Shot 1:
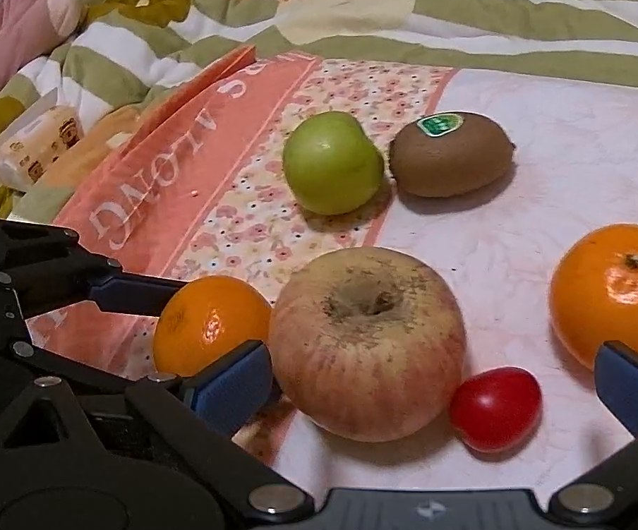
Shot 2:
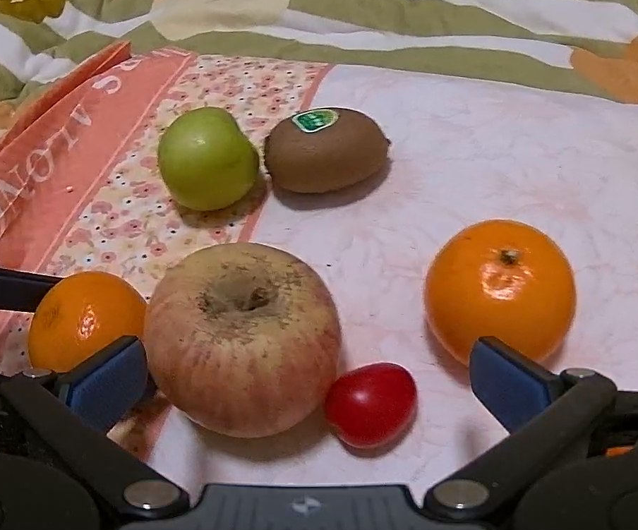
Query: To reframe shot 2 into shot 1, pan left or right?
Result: Left
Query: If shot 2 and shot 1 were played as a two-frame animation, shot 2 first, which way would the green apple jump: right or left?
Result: Right
